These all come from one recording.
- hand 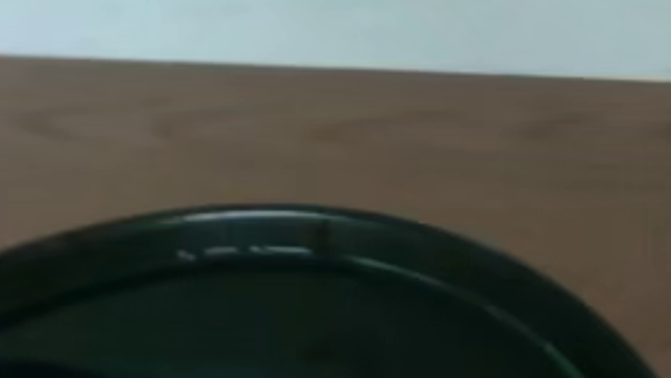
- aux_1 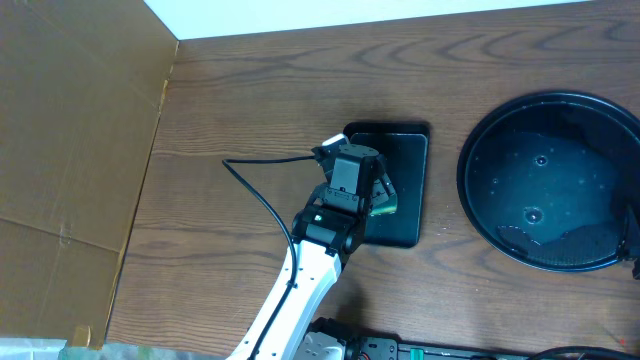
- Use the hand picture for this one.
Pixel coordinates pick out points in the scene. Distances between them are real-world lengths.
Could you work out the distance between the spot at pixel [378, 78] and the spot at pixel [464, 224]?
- 201 mm
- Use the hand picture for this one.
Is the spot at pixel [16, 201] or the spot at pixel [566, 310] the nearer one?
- the spot at pixel [566, 310]
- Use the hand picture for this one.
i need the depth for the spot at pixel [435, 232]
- 397 mm
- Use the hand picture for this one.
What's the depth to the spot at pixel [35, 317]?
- 395 mm
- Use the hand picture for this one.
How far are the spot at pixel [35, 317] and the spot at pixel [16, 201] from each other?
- 117 mm
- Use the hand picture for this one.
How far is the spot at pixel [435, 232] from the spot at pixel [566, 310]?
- 78 mm
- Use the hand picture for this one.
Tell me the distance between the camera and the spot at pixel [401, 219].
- 407 mm
